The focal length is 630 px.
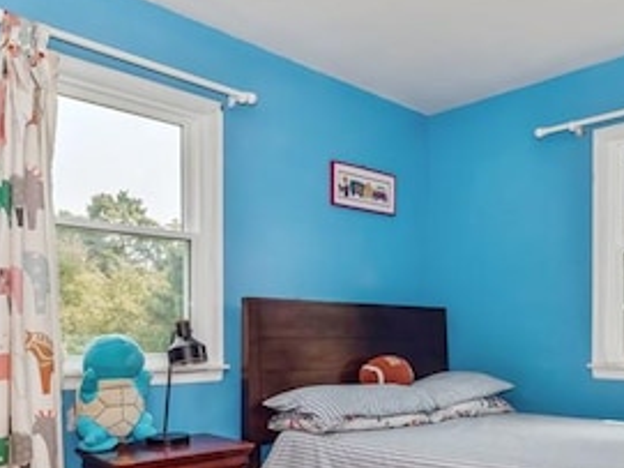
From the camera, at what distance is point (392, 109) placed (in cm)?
402

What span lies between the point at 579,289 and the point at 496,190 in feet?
2.59

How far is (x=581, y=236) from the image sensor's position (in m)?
3.33

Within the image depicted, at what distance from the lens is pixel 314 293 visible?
11.0 ft

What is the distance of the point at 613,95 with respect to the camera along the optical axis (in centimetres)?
335

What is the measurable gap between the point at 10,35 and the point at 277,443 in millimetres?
1831

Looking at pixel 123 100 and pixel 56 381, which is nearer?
pixel 56 381

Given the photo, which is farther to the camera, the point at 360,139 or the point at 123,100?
the point at 360,139

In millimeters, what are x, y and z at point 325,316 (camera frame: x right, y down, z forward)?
(76, 444, 3233)

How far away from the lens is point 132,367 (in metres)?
2.32

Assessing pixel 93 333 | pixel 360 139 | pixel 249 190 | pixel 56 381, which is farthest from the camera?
pixel 360 139

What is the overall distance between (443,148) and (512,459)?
8.24 ft

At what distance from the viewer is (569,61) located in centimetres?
343

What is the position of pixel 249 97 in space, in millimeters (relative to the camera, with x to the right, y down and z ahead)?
(-275, -586, 3064)

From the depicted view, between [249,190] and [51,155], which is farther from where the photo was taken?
[249,190]

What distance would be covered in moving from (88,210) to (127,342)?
0.63 meters

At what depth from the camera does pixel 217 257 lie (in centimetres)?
295

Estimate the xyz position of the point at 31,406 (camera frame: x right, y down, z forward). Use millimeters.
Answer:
(-952, 596, 2116)

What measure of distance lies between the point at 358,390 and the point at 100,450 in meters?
1.14

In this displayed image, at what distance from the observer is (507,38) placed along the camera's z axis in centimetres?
321

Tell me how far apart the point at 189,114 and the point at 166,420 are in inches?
53.6

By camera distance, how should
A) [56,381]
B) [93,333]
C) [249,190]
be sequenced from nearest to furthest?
[56,381]
[93,333]
[249,190]

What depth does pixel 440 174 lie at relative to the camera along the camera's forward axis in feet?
13.5
